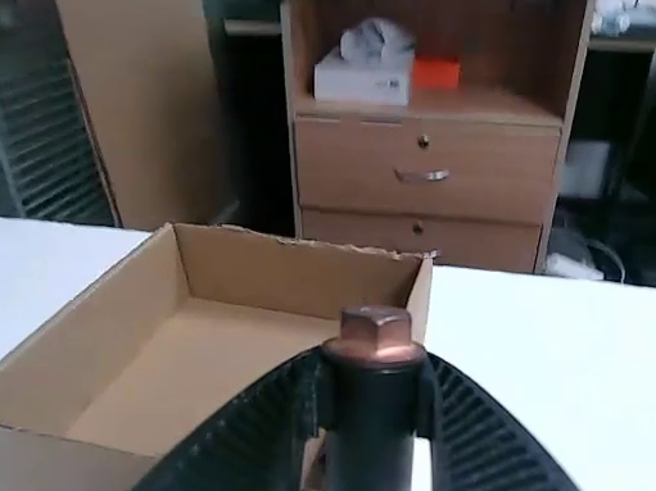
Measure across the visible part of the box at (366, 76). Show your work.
Actual size: about 18.5 cm
Edge pixels: (313, 73), (409, 80)
Apparent size = sqrt((409 - 313)^2 + (80 - 73)^2) = 96 px
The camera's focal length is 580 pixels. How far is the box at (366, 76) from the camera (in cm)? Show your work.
Distance from the camera = focal length * actual size / apparent size = 580 * 18.5 / 96 = 111.8 cm
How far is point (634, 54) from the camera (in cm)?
155.1
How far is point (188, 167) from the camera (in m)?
1.388
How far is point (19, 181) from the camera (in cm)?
101.9
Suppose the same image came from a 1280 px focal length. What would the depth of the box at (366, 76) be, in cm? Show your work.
Distance from the camera = focal length * actual size / apparent size = 1280 * 18.5 / 96 = 246.7 cm
